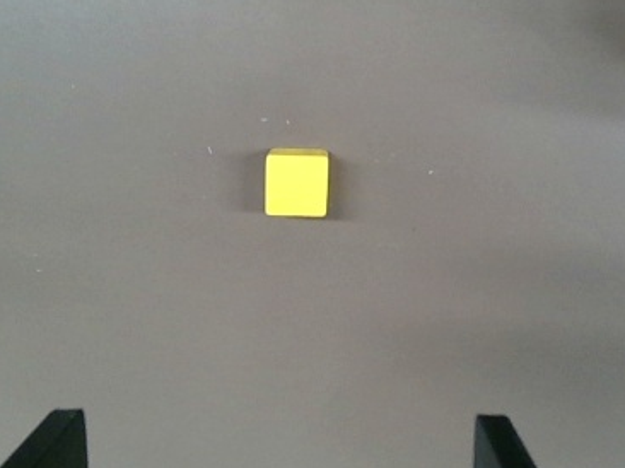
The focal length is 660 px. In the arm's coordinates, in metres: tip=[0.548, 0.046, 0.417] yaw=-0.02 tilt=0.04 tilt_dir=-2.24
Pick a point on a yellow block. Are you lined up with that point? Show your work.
Yellow block: pixel (296, 187)
Spot straight below the gripper: (323, 197)
Error right in the image ≈ -0.021 m
Error up in the image ≈ 0.009 m
Image right, in the arm's axes = (cos(yaw), sin(yaw)) = (cos(-0.02), sin(-0.02)) = (1.000, -0.020)
Image up, in the arm's axes = (-sin(yaw), cos(yaw)) = (0.020, 1.000)
Move = error right × image right + error up × image up = -0.021 × (1.000, -0.020) + 0.009 × (0.020, 1.000) = (-0.021, 0.009) m
Target = tip + move = (0.548, 0.046) + (-0.021, 0.009) = (0.527, 0.055) m
Length of the move = √((-0.021)² + 0.009²) = 0.023 m
Lined up (within 0.02 m)? 0.023 ≥ 0.02, so no
